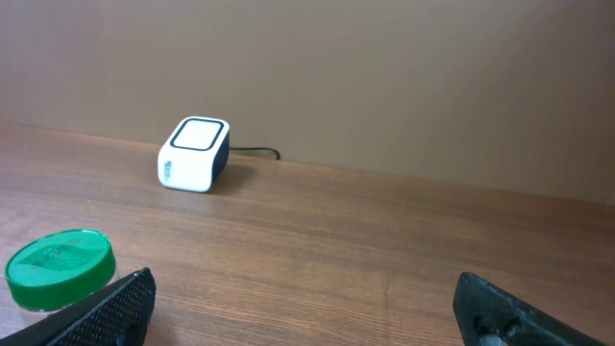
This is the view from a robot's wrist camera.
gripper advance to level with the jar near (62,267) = 102 mm
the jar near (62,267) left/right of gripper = left
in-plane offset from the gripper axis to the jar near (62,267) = left by 176 mm; down by 85 mm
